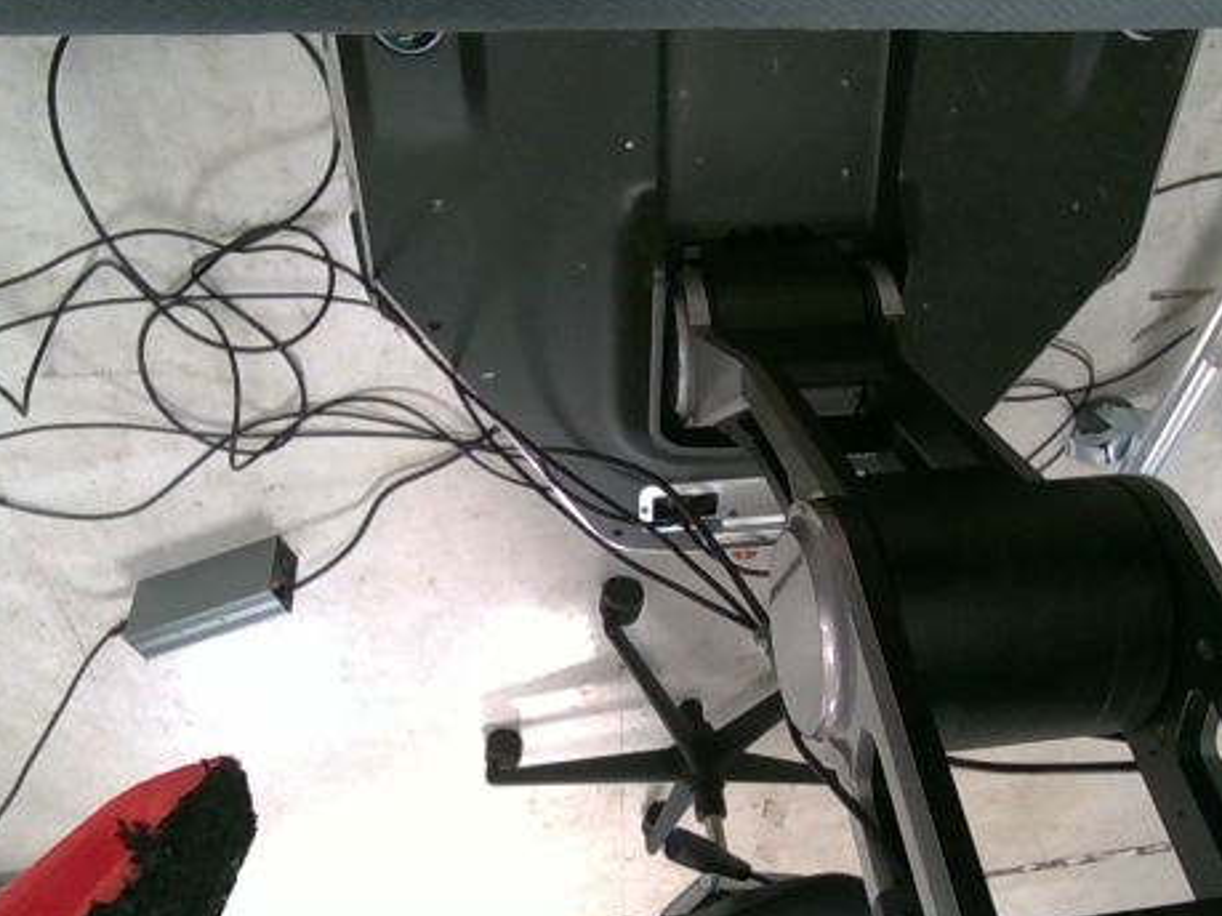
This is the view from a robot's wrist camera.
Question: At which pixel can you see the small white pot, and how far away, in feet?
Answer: I can't see the small white pot here.

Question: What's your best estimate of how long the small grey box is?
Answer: 0.8 ft.

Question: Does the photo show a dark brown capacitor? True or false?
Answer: False.

